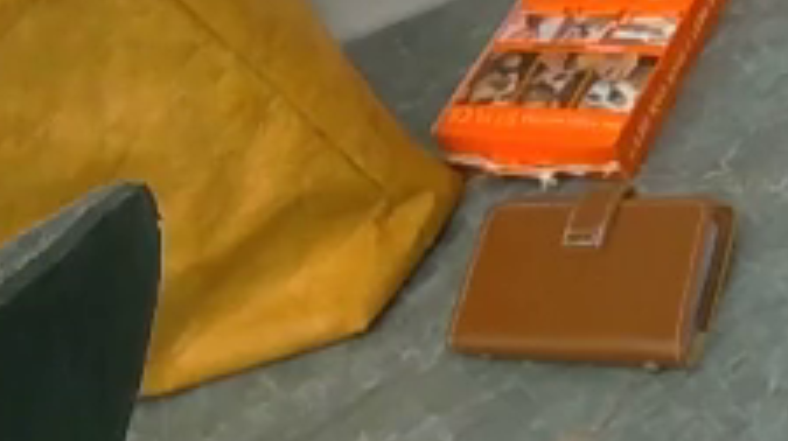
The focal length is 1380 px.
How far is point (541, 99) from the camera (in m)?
0.644
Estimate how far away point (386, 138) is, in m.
0.606
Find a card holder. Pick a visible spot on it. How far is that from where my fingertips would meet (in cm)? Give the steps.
Where the fingertips would meet: pixel (538, 220), depth ≈ 14.9 cm
Card holder: pixel (600, 278), depth ≈ 54.9 cm
Forward = object depth − fingertip depth = 54.9 − 14.9 = 40.0 cm
Right of the fingertips ≈ 1.9 cm
Down from the fingertips ≈ 7.1 cm
Distance = √(forward² + right² + down²) = √(40.0² + 1.9² + 7.1²) = 40.7 cm
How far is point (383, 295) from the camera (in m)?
0.597
